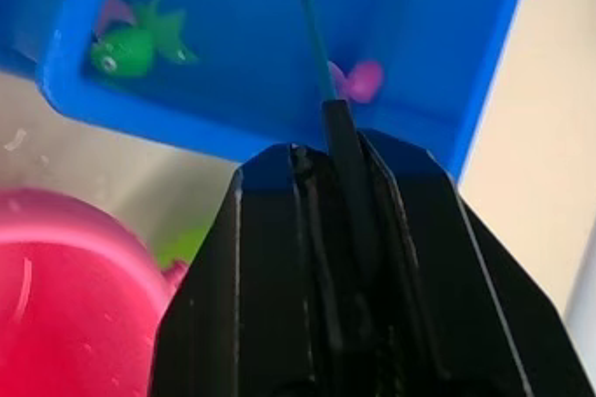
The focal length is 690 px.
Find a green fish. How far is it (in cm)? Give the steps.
Location: (124, 51)
Edge pixels: (122, 27), (122, 76)
Span in pixels = 76 - 27 = 49 px
True span ≈ 1.6 cm
Distance from the camera = focal length * true span / span in pixels = 690 * 1.6 / 49 = 22.5 cm
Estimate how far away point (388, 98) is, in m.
0.286
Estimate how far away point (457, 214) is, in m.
0.070
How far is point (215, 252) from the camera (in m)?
0.068
